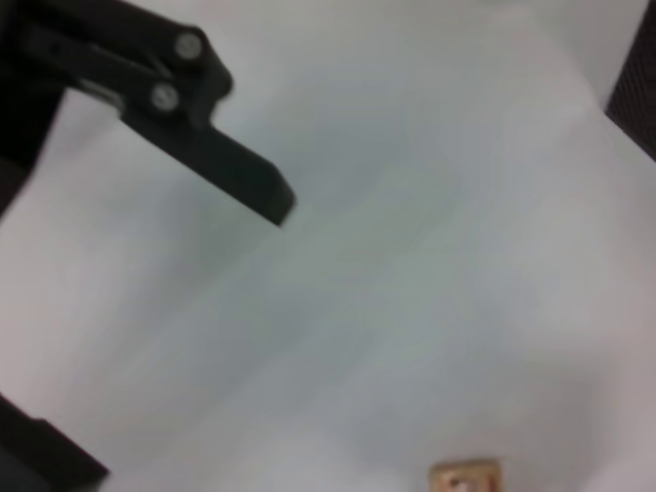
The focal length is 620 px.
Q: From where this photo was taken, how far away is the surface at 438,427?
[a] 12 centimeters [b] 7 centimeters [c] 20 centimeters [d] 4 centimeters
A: c
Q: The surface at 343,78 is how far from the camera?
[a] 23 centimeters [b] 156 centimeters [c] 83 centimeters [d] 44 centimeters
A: a
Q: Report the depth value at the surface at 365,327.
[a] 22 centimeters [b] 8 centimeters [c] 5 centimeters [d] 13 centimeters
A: a
